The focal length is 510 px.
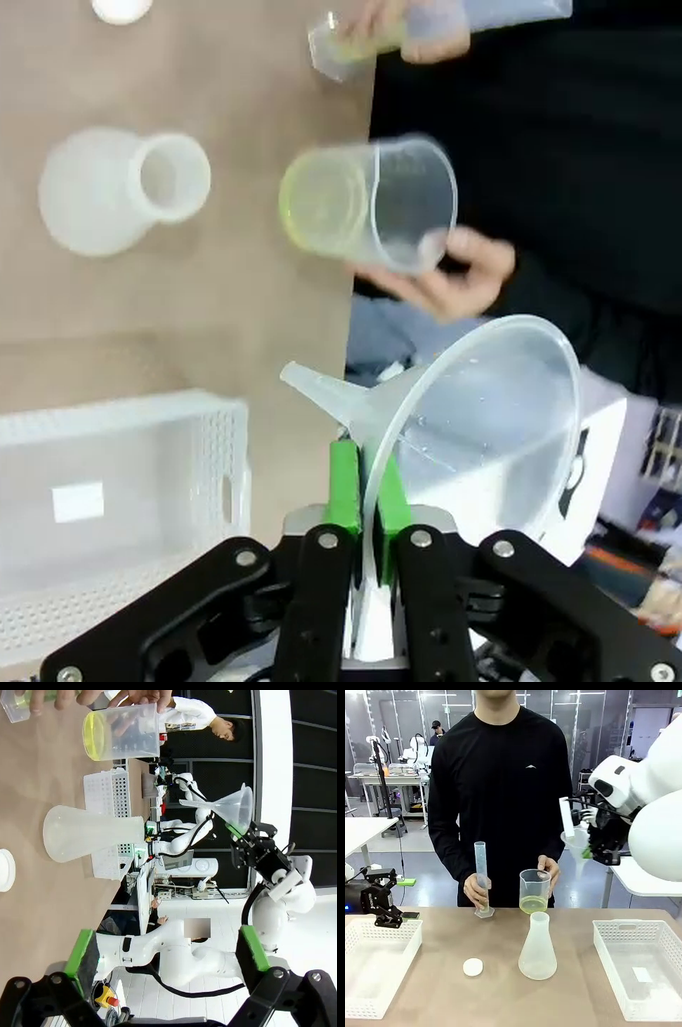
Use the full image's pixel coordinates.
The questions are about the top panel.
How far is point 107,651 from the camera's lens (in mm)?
70

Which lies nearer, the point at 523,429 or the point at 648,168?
the point at 523,429

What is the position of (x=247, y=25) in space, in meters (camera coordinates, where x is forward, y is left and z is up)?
(0.434, 0.091, 0.307)

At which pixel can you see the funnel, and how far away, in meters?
[485, 413], 0.186 meters

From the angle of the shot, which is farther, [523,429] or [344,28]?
[344,28]

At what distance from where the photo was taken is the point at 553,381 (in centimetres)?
17.3

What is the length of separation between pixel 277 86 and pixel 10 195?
276 mm

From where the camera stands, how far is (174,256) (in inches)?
17.38

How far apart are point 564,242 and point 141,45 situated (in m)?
0.444

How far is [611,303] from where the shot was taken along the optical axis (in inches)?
19.77

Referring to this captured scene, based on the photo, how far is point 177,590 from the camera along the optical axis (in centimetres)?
8.8

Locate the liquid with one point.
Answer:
(321, 199)

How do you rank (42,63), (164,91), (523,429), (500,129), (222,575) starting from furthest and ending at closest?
(500,129) → (164,91) → (42,63) → (523,429) → (222,575)

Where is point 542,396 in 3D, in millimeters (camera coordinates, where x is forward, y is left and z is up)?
(176, -72, -20)

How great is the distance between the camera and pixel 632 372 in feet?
1.726

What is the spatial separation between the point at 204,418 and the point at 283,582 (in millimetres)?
398

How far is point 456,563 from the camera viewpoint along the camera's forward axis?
0.344 feet

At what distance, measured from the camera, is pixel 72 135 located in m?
0.357

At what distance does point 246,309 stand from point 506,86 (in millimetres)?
357
